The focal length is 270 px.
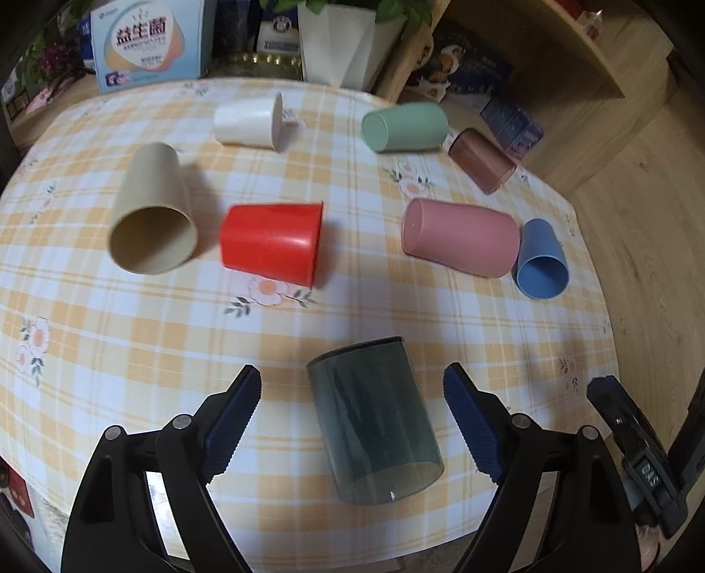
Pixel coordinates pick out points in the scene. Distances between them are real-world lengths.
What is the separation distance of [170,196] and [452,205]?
0.23 metres

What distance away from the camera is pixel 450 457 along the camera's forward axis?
190 millimetres

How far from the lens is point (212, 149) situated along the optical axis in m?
0.24

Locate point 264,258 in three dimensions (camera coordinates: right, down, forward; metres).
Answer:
(-0.055, -0.022, 0.167)

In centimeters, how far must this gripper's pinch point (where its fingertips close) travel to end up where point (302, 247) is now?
7.5

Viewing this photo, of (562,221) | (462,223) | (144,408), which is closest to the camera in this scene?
(144,408)

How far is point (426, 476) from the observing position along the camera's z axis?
0.362ft

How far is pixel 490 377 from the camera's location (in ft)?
0.76

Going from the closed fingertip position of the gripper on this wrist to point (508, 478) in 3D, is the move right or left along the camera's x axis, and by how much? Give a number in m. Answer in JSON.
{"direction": "right", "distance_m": 0.040}

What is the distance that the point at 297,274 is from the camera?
0.17 m

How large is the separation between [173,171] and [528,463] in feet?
0.84

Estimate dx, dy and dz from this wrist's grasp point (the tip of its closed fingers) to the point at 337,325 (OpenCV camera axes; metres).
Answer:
(-0.010, -0.009, 0.077)

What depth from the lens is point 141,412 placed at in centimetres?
13.6

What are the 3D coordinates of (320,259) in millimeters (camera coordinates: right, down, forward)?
(-25, -28, 226)

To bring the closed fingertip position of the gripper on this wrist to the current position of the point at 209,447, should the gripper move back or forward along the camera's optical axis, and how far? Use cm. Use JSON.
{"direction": "back", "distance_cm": 7.3}

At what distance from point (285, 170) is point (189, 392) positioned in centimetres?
22.3

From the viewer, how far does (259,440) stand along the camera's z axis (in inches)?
6.21

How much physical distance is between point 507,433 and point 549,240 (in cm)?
29.9

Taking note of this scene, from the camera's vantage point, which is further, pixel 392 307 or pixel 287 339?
pixel 392 307

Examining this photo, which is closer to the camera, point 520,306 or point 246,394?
point 246,394

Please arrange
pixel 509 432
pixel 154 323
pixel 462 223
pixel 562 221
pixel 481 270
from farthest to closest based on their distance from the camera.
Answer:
pixel 562 221 > pixel 481 270 > pixel 462 223 > pixel 154 323 > pixel 509 432

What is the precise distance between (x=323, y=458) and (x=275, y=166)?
26.9 cm

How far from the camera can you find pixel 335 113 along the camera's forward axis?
1.060ft

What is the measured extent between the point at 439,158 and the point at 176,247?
0.36 metres

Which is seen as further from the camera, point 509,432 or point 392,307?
point 392,307

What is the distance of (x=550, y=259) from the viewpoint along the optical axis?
29.1 centimetres

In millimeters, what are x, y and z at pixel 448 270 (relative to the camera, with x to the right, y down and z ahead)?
(101, -23, 266)
